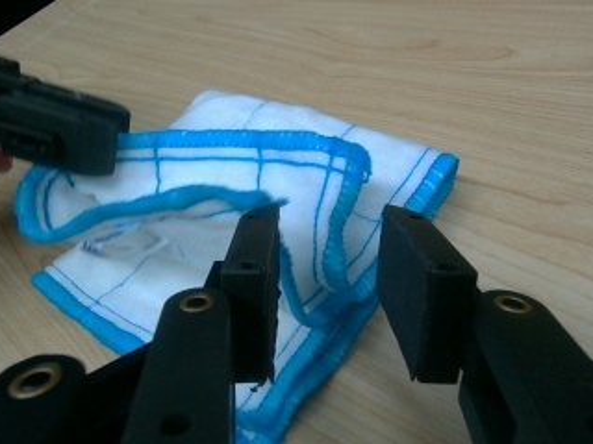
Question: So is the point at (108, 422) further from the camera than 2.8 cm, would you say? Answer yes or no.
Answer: Yes

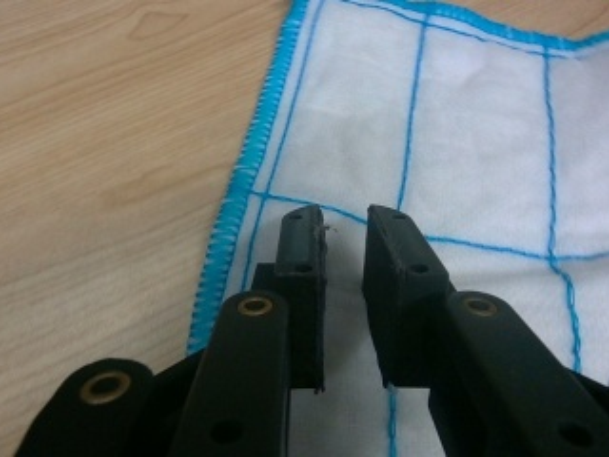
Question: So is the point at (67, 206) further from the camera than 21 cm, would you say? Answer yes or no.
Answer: No

